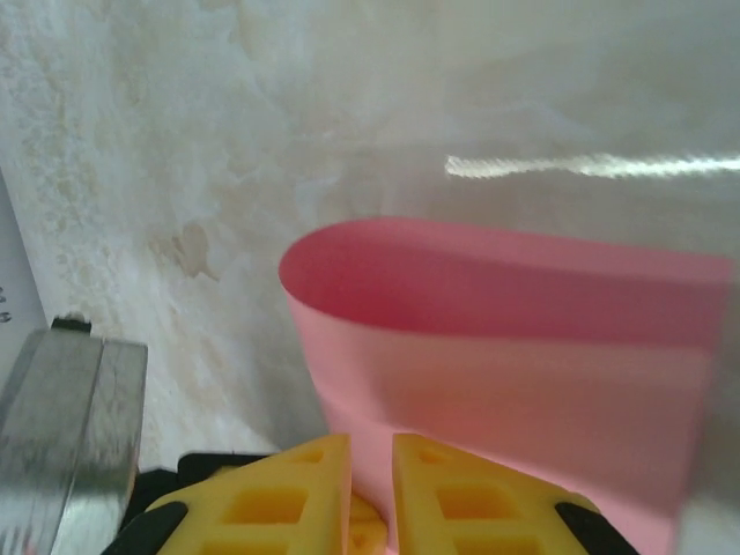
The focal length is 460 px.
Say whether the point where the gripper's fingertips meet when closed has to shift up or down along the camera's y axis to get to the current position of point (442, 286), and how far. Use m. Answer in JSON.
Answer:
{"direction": "up", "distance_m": 0.035}

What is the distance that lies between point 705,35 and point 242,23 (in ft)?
0.406

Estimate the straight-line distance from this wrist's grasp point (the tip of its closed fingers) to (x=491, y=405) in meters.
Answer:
0.029

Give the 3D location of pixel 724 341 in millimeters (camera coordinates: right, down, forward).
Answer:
(58, 10, 74)

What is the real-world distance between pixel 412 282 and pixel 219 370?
0.151 meters

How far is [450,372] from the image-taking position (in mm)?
107

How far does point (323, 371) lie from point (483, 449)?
0.180 ft

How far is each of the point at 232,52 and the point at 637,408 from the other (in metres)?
0.151

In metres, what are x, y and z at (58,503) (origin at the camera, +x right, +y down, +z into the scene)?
(-0.048, 0.034, 0.069)

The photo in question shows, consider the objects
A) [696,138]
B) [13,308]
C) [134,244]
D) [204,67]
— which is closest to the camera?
[696,138]

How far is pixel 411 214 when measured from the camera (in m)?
0.113

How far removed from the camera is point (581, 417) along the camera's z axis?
0.091 metres

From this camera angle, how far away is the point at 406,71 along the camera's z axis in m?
0.103

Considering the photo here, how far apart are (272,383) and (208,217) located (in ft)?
0.242

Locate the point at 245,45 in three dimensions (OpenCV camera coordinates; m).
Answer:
(-0.039, -0.075, 0.142)

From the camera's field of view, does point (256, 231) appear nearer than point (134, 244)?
Yes

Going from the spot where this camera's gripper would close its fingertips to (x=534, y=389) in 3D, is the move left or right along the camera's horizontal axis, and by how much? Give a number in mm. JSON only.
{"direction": "right", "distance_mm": 34}

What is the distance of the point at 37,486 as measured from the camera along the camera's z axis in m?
0.068

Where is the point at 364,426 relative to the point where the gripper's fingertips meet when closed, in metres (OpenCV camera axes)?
(-0.002, 0.008, 0.042)

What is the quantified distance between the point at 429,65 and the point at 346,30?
0.091 ft

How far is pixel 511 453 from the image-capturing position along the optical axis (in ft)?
0.343

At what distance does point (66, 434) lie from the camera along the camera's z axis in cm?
7.6

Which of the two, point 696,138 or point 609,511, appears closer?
point 696,138

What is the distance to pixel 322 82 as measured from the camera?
123mm

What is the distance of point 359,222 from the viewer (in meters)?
0.118

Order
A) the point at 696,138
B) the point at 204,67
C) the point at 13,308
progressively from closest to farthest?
the point at 696,138 < the point at 204,67 < the point at 13,308

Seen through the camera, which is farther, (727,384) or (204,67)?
(204,67)
